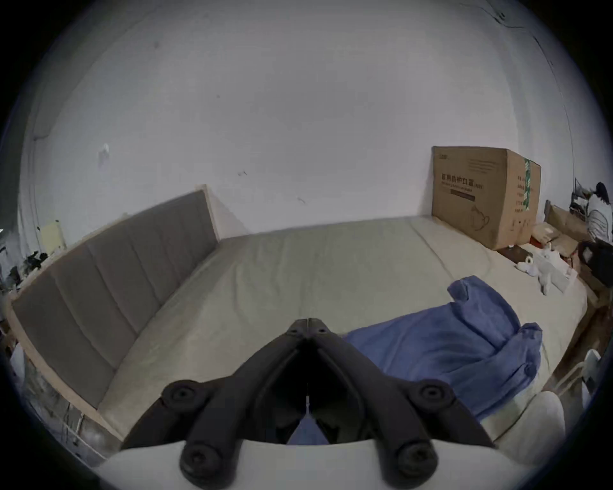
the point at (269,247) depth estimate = 90.8 centimeters
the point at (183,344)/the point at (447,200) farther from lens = The point at (447,200)
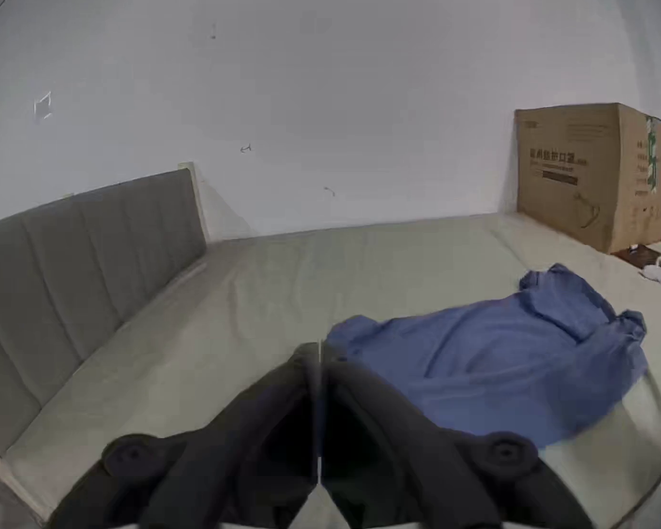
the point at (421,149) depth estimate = 104.1 centimeters
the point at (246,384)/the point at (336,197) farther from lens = The point at (336,197)
